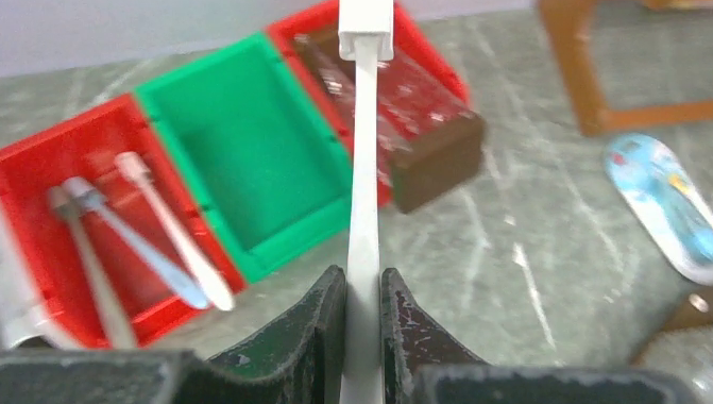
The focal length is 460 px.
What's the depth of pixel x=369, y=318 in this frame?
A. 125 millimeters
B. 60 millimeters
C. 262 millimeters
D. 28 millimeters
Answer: A.
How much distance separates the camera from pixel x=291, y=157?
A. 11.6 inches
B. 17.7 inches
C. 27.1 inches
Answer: B.
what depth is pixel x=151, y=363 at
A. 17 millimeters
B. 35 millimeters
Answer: B.
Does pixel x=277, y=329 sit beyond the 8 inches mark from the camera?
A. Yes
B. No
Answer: B.
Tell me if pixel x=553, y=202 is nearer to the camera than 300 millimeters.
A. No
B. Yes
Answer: A.
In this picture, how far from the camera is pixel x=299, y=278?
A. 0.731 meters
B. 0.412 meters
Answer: B.
